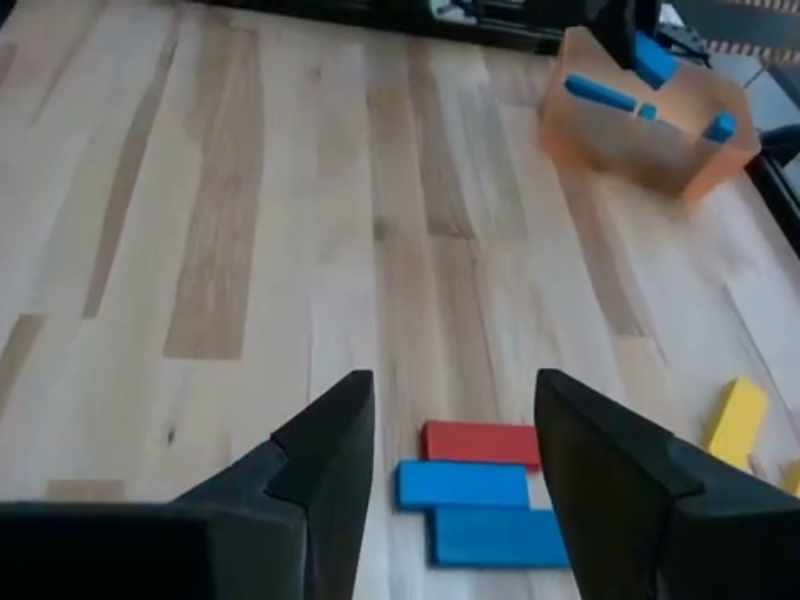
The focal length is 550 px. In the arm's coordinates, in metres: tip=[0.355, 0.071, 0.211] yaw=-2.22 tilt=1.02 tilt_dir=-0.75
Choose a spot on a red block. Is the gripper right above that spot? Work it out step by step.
Red block: at (470, 442)
Going straight down, the gripper lands at: (349, 589)
Error right in the picture ≈ 0.065 m
Error up in the picture ≈ 0.078 m
Picture right, in the arm's axes = (cos(yaw), sin(yaw)) = (cos(-2.22), sin(-2.22)) = (-0.605, -0.797)
Picture up, in the arm's axes = (-sin(yaw), cos(yaw)) = (0.797, -0.605)
Move = error right * picture right + error up * picture up = 0.065 * (-0.605, -0.797) + 0.078 * (0.797, -0.605) = (0.023, -0.099) m
New position = tip + move = (0.355, 0.071) + (0.023, -0.099) = (0.378, -0.028) m
Distance to move = sqrt(0.023^2 + (-0.099)^2) = 0.102 m
Lined up (within 0.02 m)? 0.102 >= 0.02, so no
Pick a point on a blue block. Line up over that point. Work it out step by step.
Blue block: at (437, 484)
Going straight down, the gripper lands at: (349, 589)
Error right in the picture ≈ 0.044 m
Error up in the picture ≈ 0.052 m
Picture right, in the arm's axes = (cos(yaw), sin(yaw)) = (cos(-2.22), sin(-2.22)) = (-0.605, -0.797)
Picture up, in the arm's axes = (-sin(yaw), cos(yaw)) = (0.797, -0.605)
Move = error right * picture right + error up * picture up = 0.044 * (-0.605, -0.797) + 0.052 * (0.797, -0.605) = (0.015, -0.067) m
New position = tip + move = (0.355, 0.071) + (0.015, -0.067) = (0.370, 0.004) m
Distance to move = sqrt(0.015^2 + (-0.067)^2) = 0.069 m
Lined up before the move (within 0.02 m)? 0.069 >= 0.02, so no
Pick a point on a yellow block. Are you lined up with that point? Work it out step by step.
Yellow block: at (734, 434)
Going straight down, the gripper lands at: (349, 589)
Error right in the picture ≈ 0.250 m
Error up in the picture ≈ 0.099 m
Picture right, in the arm's axes = (cos(yaw), sin(yaw)) = (cos(-2.22), sin(-2.22)) = (-0.605, -0.797)
Picture up, in the arm's axes = (-sin(yaw), cos(yaw)) = (0.797, -0.605)
Move = error right * picture right + error up * picture up = 0.250 * (-0.605, -0.797) + 0.099 * (0.797, -0.605) = (-0.072, -0.259) m
New position = tip + move = (0.355, 0.071) + (-0.072, -0.259) = (0.283, -0.188) m
Distance to move = sqrt((-0.072)^2 + (-0.259)^2) = 0.269 m
Lined up (within 0.02 m)? 0.269 >= 0.02, so no
